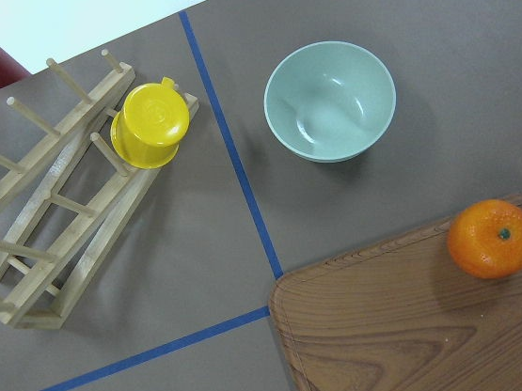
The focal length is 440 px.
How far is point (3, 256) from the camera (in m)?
0.515
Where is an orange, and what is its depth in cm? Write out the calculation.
Pixel: (491, 237)
Endpoints: (475, 204), (510, 274)
Size in the image = √((510 - 475)² + (274 - 204)²) = 78 px
Physical size ≈ 6.8 cm
Distance from the camera = focal length × physical size / size in the image = 440 × 6.8 / 78 = 38.4 cm
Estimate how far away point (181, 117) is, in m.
0.436
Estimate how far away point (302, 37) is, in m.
0.544
